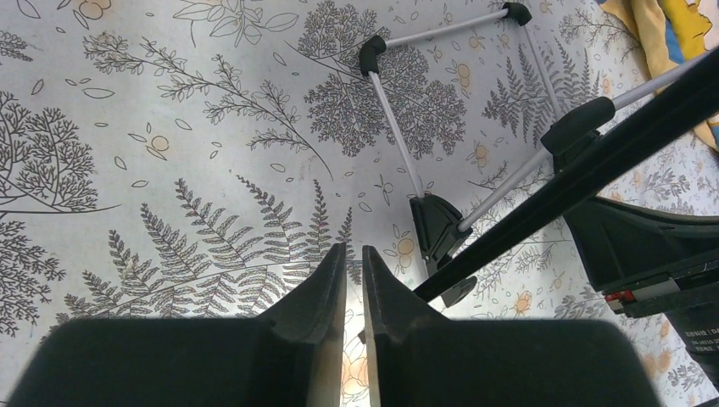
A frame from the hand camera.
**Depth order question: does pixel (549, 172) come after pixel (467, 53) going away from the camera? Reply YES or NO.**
YES

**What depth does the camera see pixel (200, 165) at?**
18.3 cm

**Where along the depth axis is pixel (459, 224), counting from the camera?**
24.9 cm

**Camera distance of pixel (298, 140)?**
20.6 cm

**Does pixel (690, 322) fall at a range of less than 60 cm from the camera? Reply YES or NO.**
YES

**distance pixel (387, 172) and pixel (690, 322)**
22.2 cm

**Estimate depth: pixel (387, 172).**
23.5 cm

